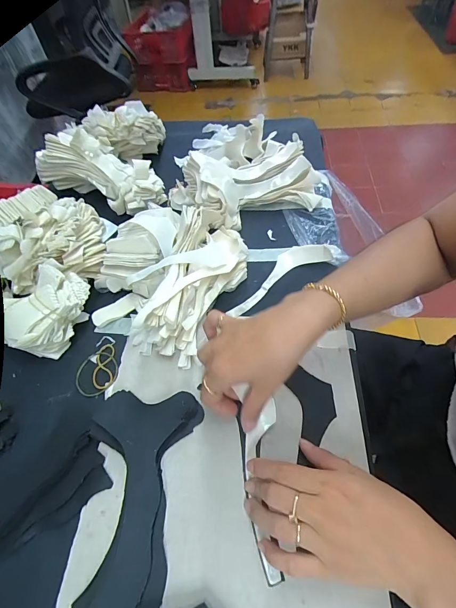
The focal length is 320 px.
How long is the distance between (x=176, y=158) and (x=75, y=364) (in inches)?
16.27

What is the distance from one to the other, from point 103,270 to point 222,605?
1.223ft

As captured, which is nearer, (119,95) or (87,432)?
(87,432)

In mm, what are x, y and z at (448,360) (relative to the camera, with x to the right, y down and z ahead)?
(297, 76, 430)

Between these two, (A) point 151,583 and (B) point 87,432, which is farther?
(B) point 87,432

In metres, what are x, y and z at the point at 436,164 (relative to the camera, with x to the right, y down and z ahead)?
(1.078, -0.725, 1.655)

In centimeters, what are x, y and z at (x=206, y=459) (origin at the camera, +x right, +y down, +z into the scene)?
(-2.2, 15.5, 32.0)

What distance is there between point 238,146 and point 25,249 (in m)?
0.391

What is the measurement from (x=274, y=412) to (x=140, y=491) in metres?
0.144

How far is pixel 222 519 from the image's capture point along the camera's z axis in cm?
29.1

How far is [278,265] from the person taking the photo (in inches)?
17.65

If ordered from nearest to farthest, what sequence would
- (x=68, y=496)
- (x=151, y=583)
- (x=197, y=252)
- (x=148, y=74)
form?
1. (x=151, y=583)
2. (x=68, y=496)
3. (x=197, y=252)
4. (x=148, y=74)

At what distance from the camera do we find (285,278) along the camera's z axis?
17.21 inches

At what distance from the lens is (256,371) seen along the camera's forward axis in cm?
27.6

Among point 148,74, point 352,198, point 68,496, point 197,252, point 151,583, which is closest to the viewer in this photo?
point 151,583

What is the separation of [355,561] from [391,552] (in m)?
0.026

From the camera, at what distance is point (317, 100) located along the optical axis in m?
2.001

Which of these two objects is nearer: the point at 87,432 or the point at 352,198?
the point at 87,432

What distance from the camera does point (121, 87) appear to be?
4.681 feet

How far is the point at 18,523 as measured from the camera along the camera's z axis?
0.293 metres

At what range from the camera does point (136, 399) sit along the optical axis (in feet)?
1.152

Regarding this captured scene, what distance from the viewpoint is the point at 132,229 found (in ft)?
1.414

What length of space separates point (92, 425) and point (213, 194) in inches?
12.88
